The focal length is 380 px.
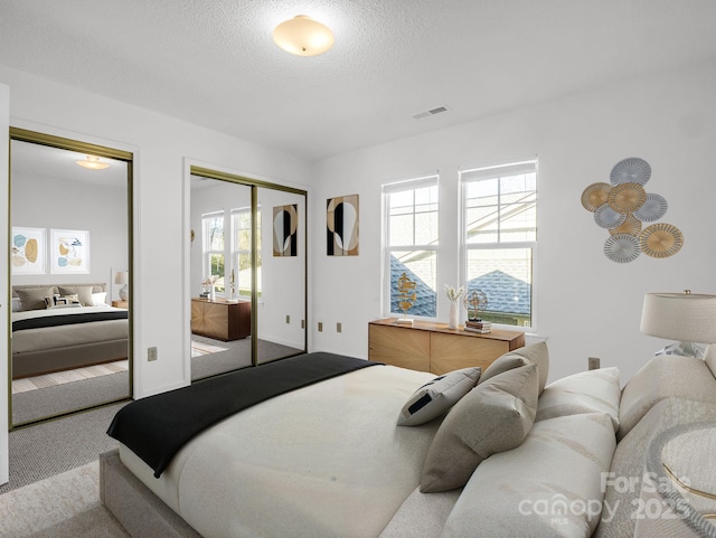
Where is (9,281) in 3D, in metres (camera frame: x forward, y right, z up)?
(2.76, -2.54, -0.09)

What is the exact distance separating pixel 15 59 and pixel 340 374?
310cm

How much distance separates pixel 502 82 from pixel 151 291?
3504 mm

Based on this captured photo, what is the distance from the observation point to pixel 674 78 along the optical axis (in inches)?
111

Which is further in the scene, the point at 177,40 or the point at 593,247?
the point at 593,247

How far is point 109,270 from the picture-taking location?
340 cm

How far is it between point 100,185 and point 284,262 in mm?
2097

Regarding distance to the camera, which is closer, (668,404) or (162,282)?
(668,404)

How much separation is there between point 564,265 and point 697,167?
1117 millimetres

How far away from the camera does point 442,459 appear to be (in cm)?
119

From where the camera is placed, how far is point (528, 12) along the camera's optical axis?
2129 millimetres

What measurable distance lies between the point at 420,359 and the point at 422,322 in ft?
1.65

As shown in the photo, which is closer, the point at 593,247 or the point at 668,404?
the point at 668,404

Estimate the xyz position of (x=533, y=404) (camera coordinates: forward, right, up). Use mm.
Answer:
(1271, 587, -454)

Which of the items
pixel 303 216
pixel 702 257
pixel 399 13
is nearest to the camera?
pixel 399 13

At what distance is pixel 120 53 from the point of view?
2.55 m

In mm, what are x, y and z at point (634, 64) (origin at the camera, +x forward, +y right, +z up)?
(2711, 1981, 1465)

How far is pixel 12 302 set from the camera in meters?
2.89

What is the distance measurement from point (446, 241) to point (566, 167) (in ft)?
4.11

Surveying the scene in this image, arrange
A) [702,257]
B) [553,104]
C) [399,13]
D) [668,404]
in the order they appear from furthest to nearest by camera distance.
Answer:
1. [553,104]
2. [702,257]
3. [399,13]
4. [668,404]

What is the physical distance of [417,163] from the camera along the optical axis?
4.16 meters

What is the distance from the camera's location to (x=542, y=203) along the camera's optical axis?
3404mm

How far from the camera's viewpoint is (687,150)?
278 centimetres
